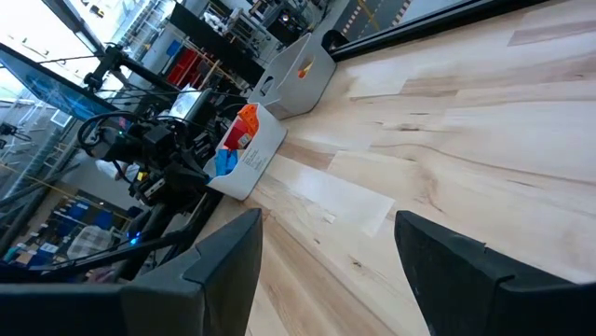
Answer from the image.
Between the point at (381, 77) and the point at (82, 41), the more distant from the lens is the point at (82, 41).
The point at (575, 63) and the point at (381, 77) are 24cm apart.
The point at (19, 230) appears at a camera distance of 359cm.
The segment joining the point at (82, 41) and the point at (264, 36) has a length of 235cm.
The point at (19, 230) and the point at (282, 265) are 470cm apart.
